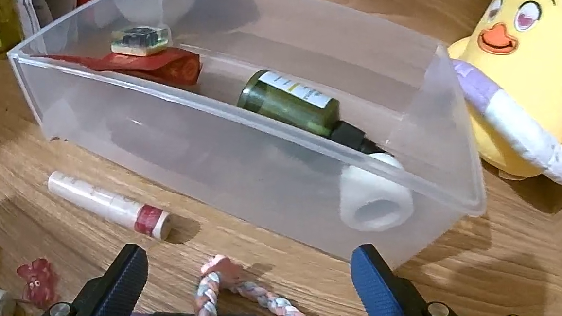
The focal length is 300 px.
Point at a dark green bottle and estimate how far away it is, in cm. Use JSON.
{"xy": [271, 95], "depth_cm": 16.4}
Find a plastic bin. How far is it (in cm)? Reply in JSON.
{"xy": [276, 176], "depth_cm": 11.9}
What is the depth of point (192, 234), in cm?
15.4
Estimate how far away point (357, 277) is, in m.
0.10
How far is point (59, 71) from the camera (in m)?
0.12
